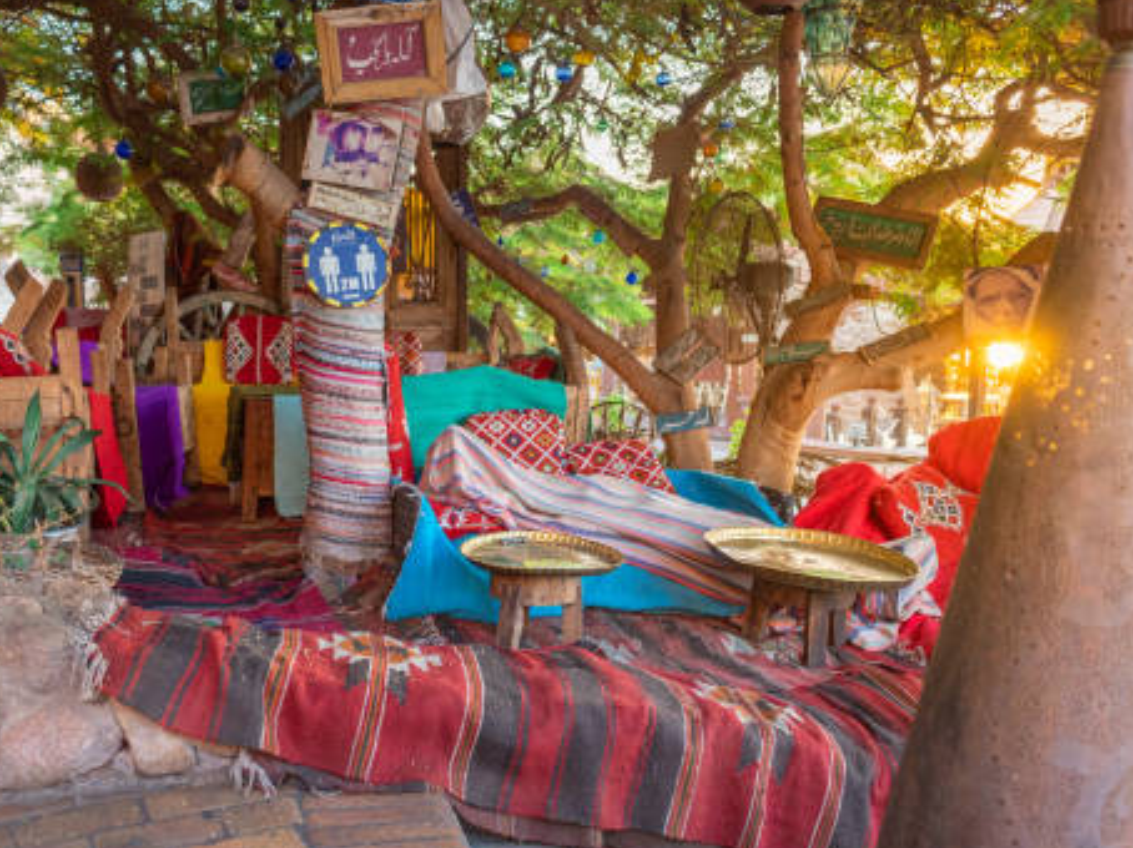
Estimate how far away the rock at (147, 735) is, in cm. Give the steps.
Endpoints: (111, 712), (196, 760)
Physical size ~ 23.6 cm
Apparent size = sqrt((196 - 111)**2 + (760 - 712)**2) = 98 px
Focal length ~ 990 px
Distance from the camera = focal length * physical size / apparent size = 990 * 23.6 / 98 = 238.4 cm
